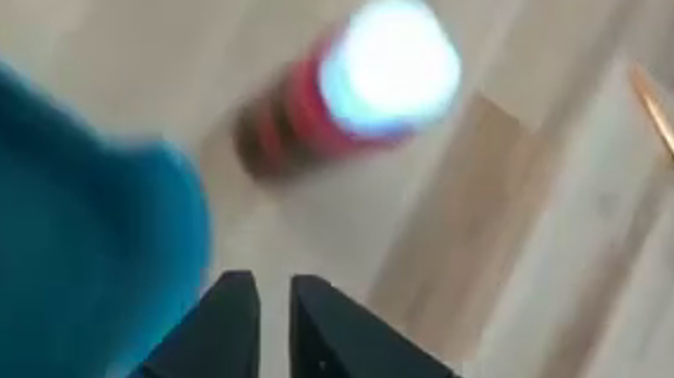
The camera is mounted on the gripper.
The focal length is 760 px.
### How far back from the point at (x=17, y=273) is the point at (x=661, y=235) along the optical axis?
I'd say 0.092 metres.

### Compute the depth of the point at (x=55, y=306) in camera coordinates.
The depth is 0.229 metres.

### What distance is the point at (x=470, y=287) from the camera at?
0.286 metres from the camera.

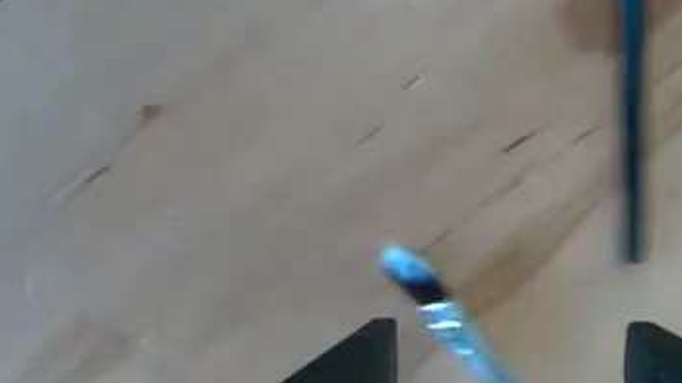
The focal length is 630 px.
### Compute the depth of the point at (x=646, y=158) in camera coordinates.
The depth is 0.121 metres.

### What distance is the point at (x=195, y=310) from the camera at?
0.110 metres from the camera.

